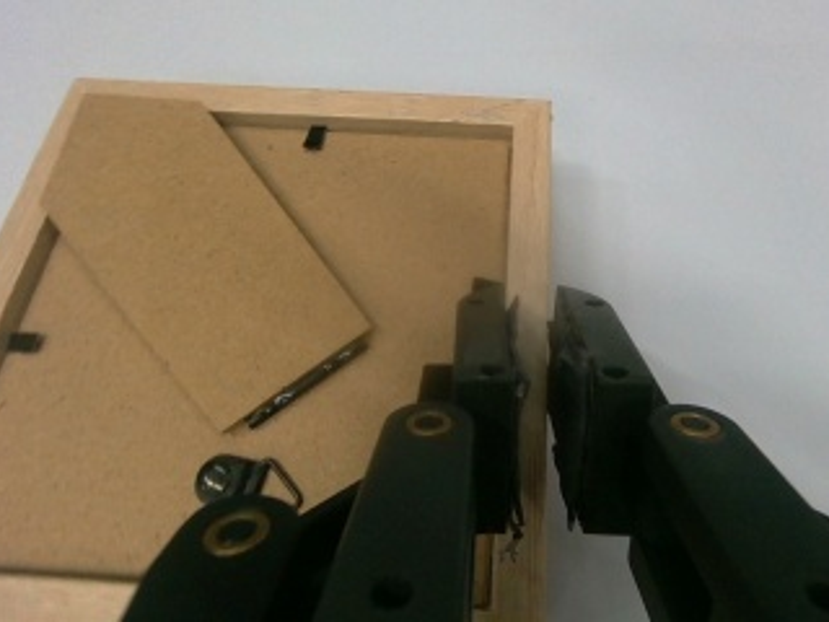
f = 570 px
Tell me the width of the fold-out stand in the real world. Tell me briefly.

Around 0.034 m across.

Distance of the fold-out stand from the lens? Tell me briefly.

About 0.102 m.

